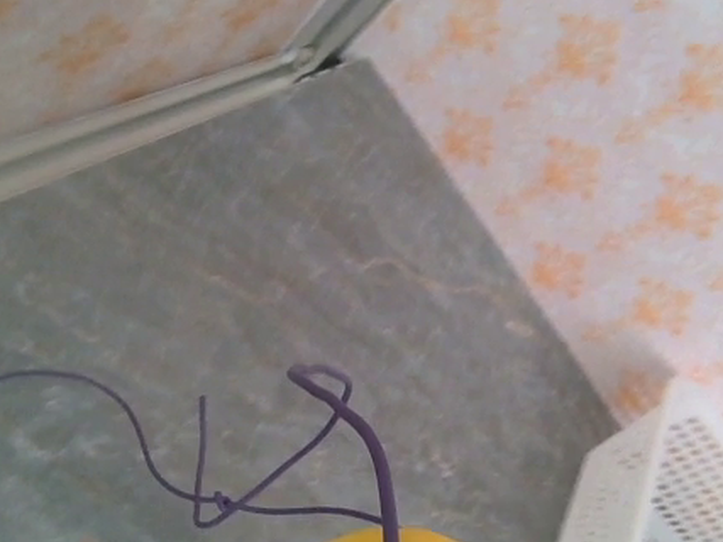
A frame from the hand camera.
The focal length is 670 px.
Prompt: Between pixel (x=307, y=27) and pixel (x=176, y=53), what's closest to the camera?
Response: Pixel (x=176, y=53).

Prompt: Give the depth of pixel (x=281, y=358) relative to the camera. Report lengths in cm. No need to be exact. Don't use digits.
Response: Forty-two centimetres.

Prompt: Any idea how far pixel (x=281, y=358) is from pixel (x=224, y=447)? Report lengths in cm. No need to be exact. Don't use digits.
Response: Seven centimetres.

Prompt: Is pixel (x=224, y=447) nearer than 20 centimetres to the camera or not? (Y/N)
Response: N.

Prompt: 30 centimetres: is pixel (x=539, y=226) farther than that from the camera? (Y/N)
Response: Y.

